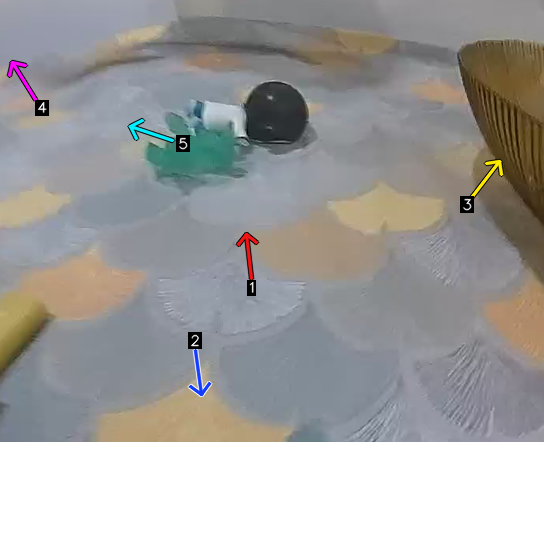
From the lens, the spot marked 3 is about twenty centimetres away.
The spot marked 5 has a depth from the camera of thirty-two centimetres.
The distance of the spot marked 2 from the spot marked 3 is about sixteen centimetres.
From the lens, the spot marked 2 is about fourteen centimetres away.
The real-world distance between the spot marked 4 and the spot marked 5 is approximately thirty-three centimetres.
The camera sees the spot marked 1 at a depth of twenty-one centimetres.
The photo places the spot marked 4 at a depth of fifty-three centimetres.
